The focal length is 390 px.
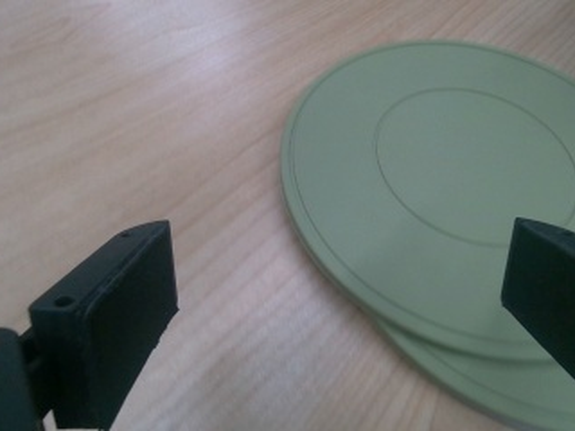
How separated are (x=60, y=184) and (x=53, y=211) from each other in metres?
0.014

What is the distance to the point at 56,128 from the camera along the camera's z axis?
187mm

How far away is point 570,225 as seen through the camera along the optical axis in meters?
0.146

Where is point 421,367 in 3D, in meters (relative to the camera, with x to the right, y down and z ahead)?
(0.044, 0.050, 0.126)

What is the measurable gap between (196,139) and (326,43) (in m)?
0.097

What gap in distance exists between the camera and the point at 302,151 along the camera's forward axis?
0.169 metres

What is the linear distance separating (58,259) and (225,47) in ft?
0.460

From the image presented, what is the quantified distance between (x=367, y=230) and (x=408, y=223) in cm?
1.6

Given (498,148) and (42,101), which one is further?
(42,101)

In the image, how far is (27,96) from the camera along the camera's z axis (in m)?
0.198

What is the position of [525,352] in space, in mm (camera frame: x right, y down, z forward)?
(77, 44, 122)

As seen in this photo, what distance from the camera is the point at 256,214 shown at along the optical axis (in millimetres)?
162

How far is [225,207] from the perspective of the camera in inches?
6.46

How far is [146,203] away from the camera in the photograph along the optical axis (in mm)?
165

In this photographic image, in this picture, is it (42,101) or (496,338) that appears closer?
(496,338)

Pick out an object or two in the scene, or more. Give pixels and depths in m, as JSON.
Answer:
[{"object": "top plate", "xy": [473, 180], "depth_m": 0.158}]

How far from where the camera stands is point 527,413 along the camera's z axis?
0.116m

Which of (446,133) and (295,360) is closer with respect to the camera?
(295,360)
